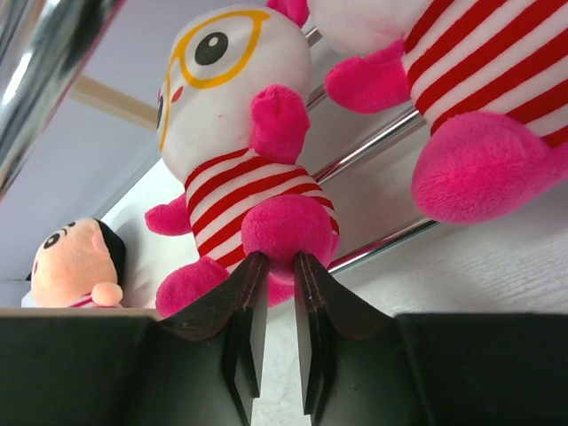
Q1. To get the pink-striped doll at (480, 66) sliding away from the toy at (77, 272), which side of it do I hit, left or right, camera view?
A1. Left

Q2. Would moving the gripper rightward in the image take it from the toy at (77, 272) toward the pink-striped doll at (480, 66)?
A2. Yes

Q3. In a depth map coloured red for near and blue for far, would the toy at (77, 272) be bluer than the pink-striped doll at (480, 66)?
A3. Yes

